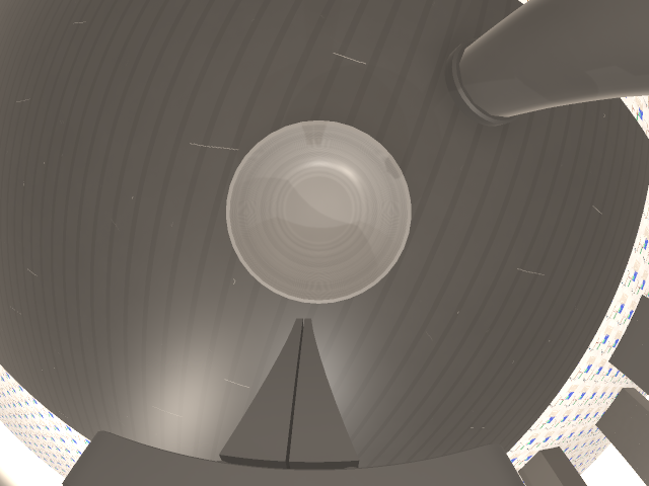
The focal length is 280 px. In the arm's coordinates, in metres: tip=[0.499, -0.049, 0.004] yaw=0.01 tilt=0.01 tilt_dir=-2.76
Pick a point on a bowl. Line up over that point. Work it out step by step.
Bowl: at (318, 212)
Where the gripper would land: (309, 279)
Error right in the picture ~ 0.009 m
Error up in the picture ~ 0.055 m
Picture right, in the arm's axes = (cos(yaw), sin(yaw)) = (cos(0.01), sin(0.01)) = (1.000, 0.010)
Picture up, in the arm's axes = (-sin(yaw), cos(yaw)) = (-0.010, 1.000)
Move = error right * picture right + error up * picture up = 0.009 * (1.000, 0.010) + 0.055 * (-0.010, 1.000) = (0.008, 0.055) m
Target = tip + move = (0.499, -0.049) + (0.008, 0.055) = (0.507, 0.006) m
Distance to move = sqrt(0.008**2 + 0.055**2) = 0.056 m
Lined up to begin with (within 0.02 m)? 0.056 >= 0.02, so no
